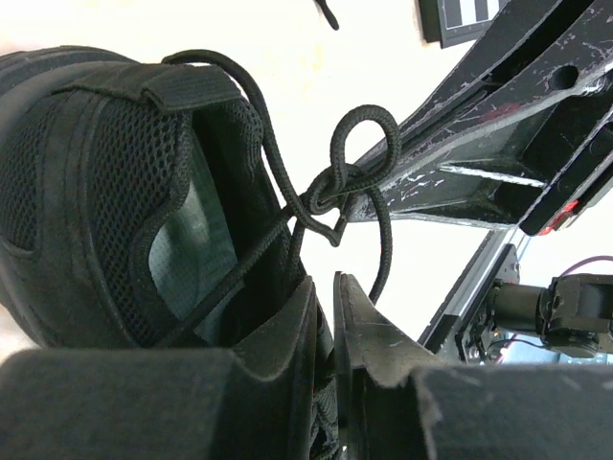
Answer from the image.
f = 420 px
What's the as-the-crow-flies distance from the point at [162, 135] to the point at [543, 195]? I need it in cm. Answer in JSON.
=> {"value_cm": 14.1}
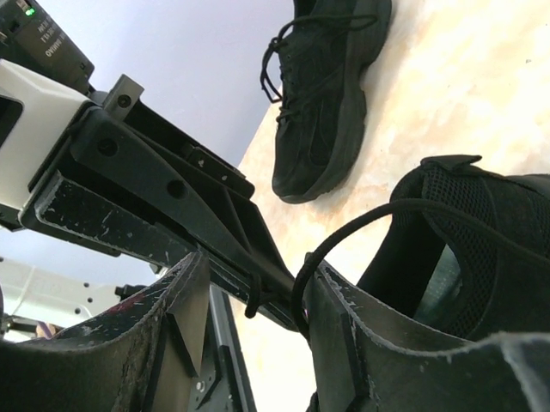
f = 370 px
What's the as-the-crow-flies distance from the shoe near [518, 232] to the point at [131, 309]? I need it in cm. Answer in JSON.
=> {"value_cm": 13.8}
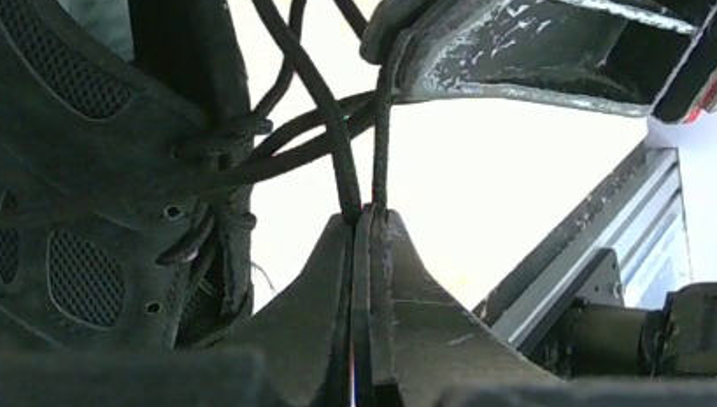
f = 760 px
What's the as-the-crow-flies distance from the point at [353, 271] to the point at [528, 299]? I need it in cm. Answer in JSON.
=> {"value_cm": 45.4}
